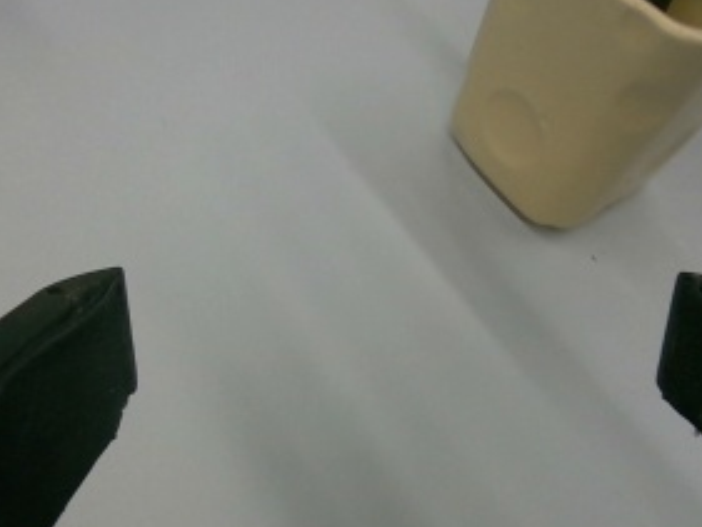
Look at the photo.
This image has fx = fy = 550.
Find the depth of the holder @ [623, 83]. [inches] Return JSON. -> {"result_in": 6.5}
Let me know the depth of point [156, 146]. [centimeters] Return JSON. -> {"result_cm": 25.1}
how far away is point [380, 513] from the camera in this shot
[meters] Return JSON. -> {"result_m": 0.187}
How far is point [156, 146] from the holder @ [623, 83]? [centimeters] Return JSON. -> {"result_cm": 19.4}
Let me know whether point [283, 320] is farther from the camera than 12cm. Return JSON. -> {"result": true}
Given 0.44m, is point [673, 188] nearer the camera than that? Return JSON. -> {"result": true}
